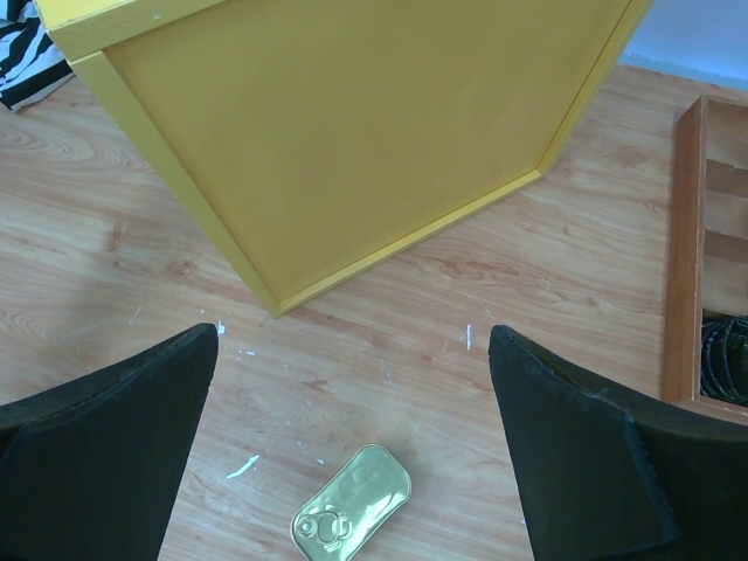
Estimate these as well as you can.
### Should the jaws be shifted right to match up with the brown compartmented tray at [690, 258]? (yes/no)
Yes.

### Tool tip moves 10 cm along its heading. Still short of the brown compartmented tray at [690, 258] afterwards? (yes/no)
Yes.

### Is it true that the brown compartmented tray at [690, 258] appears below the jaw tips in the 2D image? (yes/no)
No.

